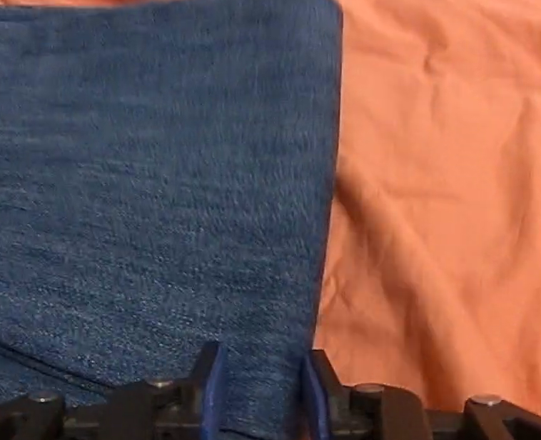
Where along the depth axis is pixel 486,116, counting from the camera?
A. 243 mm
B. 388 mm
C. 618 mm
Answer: A
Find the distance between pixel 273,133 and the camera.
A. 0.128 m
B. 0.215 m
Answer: B
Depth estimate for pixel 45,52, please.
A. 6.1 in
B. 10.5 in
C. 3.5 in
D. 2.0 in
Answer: B
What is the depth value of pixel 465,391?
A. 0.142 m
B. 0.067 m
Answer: A
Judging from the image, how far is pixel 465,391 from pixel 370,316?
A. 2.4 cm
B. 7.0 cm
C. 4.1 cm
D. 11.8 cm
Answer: C
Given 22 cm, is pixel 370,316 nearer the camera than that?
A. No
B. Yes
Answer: B
